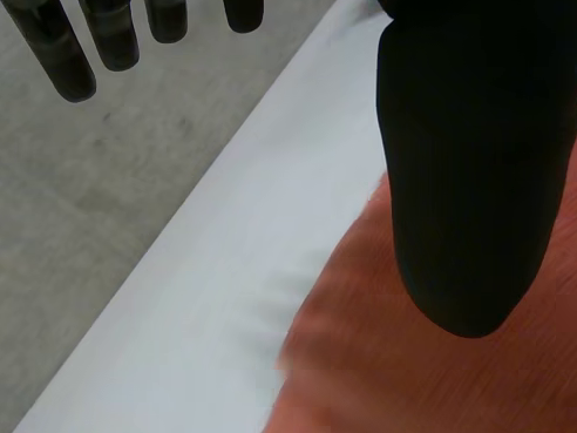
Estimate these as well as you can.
Prompt: Is the spot at pixel (x=115, y=304) nearer than 30cm to the camera or not? Answer in JSON.
Response: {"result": false}

Prompt: Is the spot at pixel (x=187, y=123) nearer the camera than the spot at pixel (x=0, y=380), or is it the reverse? Answer in JSON.
Response: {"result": "spot at pixel (x=0, y=380)"}

Prompt: Depth reading at the spot at pixel (x=352, y=124) in centimetres? Answer in JSON.
Response: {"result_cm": 43.2}

Prompt: Depth to the spot at pixel (x=154, y=272), please. Answer in centimetres. Answer in JSON.
Response: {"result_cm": 57.4}

Prompt: Calculate the distance from the spot at pixel (x=343, y=28) to the spot at pixel (x=352, y=124). Answer in centimetres. Answer in JSON.
Response: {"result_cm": 33.2}

Prompt: Between the spot at pixel (x=154, y=272) and the spot at pixel (x=0, y=380), what's the distance in centimetres? Answer in JSON.
Response: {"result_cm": 24.3}

Prompt: Guess how far the spot at pixel (x=343, y=28) is from the lens. Answer in centimetres. Answer in JSON.
Response: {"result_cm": 69.6}

